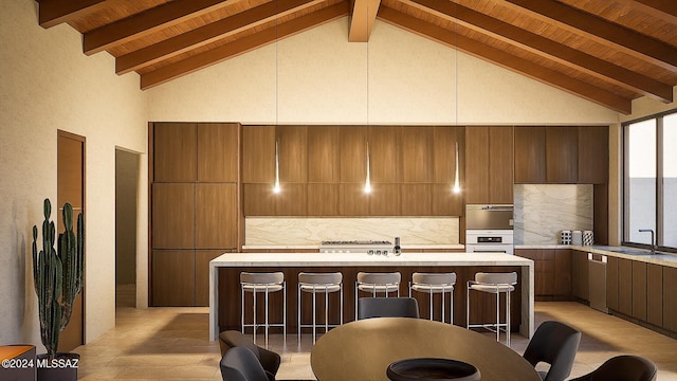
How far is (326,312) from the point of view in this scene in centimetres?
616

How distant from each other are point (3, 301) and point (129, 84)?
148 inches

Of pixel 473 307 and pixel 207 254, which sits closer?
pixel 473 307

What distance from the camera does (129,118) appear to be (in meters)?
7.58

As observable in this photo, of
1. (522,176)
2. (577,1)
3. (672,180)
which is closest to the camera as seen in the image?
(577,1)

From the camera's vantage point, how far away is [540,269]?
875cm

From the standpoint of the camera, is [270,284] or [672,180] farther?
[672,180]

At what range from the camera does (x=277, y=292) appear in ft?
21.5

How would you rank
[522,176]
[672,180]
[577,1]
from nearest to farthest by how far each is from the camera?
[577,1]
[672,180]
[522,176]

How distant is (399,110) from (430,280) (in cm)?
335

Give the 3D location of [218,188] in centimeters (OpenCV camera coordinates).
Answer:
(-172, -2, 843)

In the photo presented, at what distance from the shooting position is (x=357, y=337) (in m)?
3.47

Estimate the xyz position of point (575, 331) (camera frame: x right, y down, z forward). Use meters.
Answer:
(1.39, 0.83, 3.45)

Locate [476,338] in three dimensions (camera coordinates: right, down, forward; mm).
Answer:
(802, 857, 3418)

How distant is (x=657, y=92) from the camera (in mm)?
7125

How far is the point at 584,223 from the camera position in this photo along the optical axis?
363 inches

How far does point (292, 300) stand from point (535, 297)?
13.7ft

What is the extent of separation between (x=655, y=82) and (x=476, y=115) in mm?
2320

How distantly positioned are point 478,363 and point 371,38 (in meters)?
6.46

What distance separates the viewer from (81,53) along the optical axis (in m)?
6.00

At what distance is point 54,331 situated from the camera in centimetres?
484

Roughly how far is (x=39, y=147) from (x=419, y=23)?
5272 millimetres
